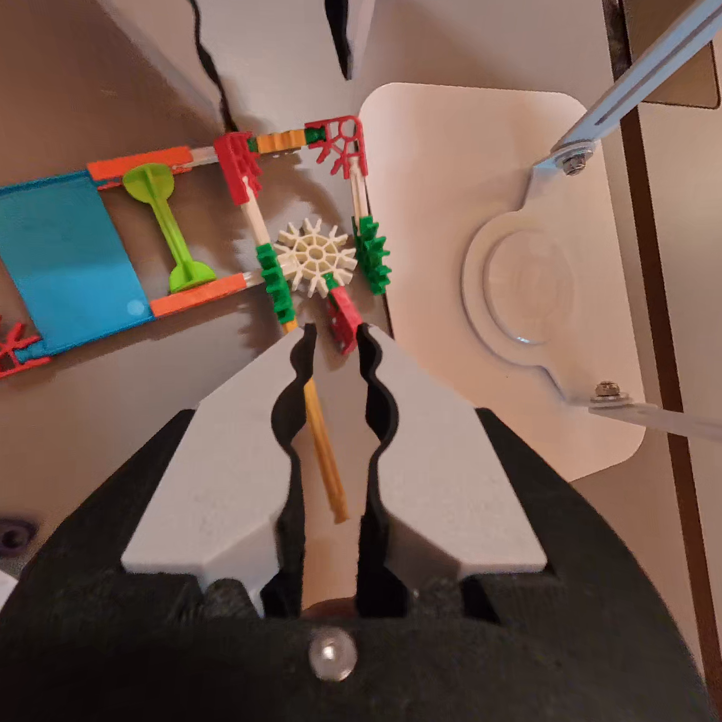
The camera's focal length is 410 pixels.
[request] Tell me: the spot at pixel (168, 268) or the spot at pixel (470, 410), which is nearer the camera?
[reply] In this photo, of the spot at pixel (168, 268) and the spot at pixel (470, 410), the one closer to the camera is the spot at pixel (470, 410).
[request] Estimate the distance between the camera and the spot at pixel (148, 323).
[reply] The camera is separated from the spot at pixel (148, 323) by 164 mm.
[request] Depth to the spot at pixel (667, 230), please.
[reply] The z-distance from the camera to the spot at pixel (667, 230) is 298 mm.
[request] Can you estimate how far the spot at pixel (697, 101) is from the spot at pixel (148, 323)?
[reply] The vector from the spot at pixel (148, 323) to the spot at pixel (697, 101) has a length of 404 mm.
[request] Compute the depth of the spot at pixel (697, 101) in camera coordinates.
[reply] Seen from the camera, the spot at pixel (697, 101) lies at a depth of 320 mm.
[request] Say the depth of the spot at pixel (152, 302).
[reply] The depth of the spot at pixel (152, 302) is 153 mm.
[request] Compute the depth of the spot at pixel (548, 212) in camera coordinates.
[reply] The spot at pixel (548, 212) has a depth from the camera of 247 mm.
